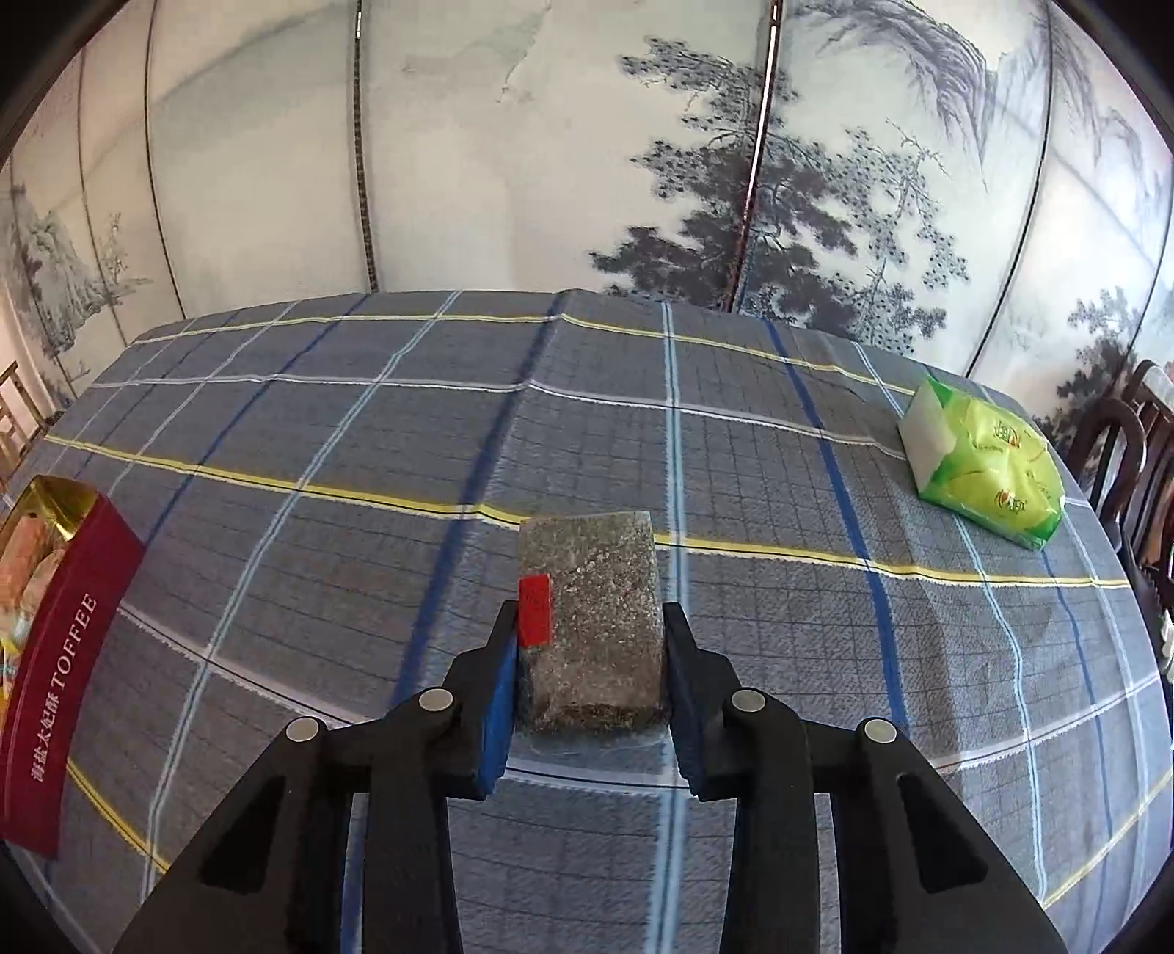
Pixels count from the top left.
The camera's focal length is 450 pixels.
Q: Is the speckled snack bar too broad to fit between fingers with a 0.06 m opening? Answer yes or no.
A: no
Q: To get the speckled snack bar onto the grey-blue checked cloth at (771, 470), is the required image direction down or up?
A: up
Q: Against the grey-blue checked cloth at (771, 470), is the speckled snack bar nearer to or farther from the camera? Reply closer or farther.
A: closer
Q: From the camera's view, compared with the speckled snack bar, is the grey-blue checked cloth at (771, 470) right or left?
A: right
